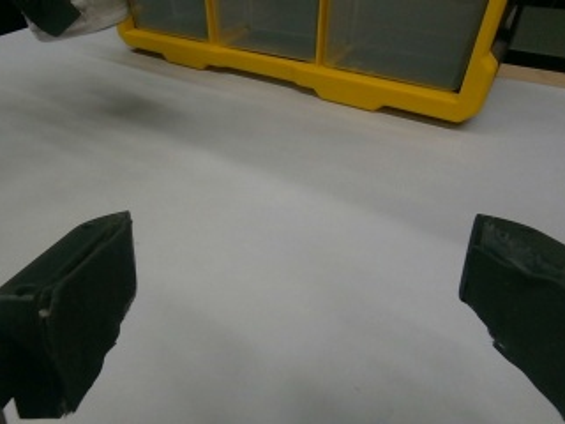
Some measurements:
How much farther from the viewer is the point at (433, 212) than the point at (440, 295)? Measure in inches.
The point at (433, 212) sits 1.8 in further back.

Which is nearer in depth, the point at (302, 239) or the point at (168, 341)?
The point at (168, 341) is closer to the camera.

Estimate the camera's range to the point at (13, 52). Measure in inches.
It's 17.9 in away.

